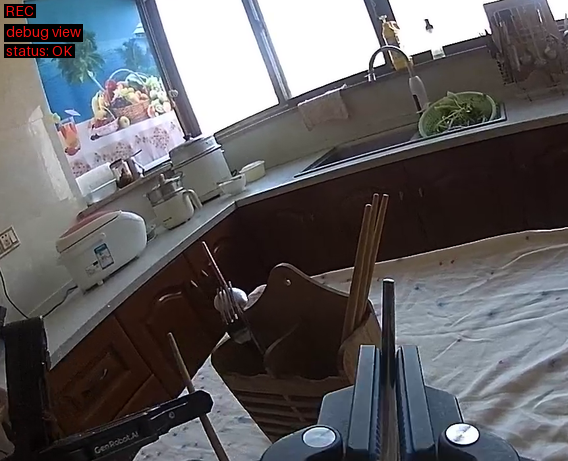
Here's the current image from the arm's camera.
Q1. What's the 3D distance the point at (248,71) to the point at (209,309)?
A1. 1.42 m

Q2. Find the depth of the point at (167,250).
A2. 1.36 m

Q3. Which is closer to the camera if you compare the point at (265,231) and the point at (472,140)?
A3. The point at (472,140)

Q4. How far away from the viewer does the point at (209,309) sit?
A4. 1.45 m

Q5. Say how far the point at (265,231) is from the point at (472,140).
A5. 0.88 m

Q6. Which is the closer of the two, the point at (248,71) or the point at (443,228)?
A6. The point at (443,228)

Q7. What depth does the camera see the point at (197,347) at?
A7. 1.35 m

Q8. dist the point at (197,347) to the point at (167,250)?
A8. 0.34 m

